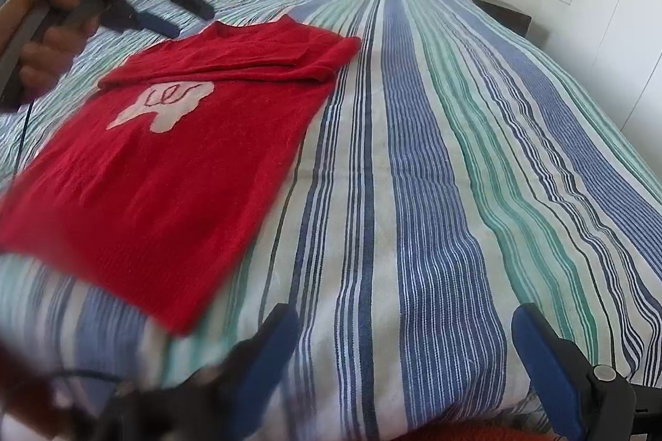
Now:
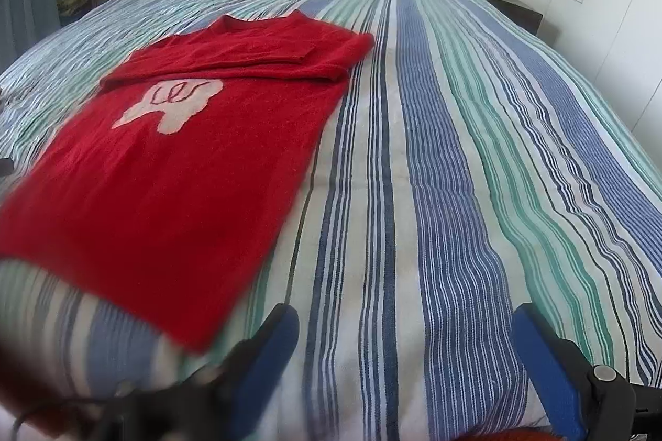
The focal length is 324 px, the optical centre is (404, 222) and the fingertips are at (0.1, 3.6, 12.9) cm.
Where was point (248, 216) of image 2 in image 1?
[234, 206]
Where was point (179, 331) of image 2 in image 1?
[165, 315]
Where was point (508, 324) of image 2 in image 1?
[486, 306]
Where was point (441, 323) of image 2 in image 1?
[417, 303]
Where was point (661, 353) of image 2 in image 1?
[648, 336]
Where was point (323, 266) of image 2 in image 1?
[304, 251]
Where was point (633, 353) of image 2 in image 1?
[618, 335]
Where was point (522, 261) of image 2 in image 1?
[501, 245]
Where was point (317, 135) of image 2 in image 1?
[302, 132]
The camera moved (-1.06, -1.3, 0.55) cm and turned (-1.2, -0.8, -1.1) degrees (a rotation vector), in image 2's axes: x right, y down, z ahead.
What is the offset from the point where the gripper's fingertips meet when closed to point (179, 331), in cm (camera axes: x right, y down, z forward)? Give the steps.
Match in image 1: (165, 315)
Lens distortion: too large to triangulate
Depth: about 13.2 cm
Right of the camera: about -11.8 cm
Down from the camera: about 5.7 cm
From the fingertips = (right, down, depth) - fingertips = (-11.8, 5.7, 13.2) - (0.1, 3.6, 12.9) = (-11.9, 2.1, 0.3) cm
Would closing now pinch that exact spot? no
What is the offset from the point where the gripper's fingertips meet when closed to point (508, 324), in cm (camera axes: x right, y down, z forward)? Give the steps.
Match in image 1: (486, 306)
Lens distortion: too large to triangulate
Depth: about 16.5 cm
Right of the camera: about 5.7 cm
Down from the camera: about 5.6 cm
From the fingertips = (right, down, depth) - fingertips = (5.7, 5.6, 16.5) - (0.1, 3.6, 12.9) = (5.6, 2.0, 3.6) cm
Would closing now pinch that exact spot? no
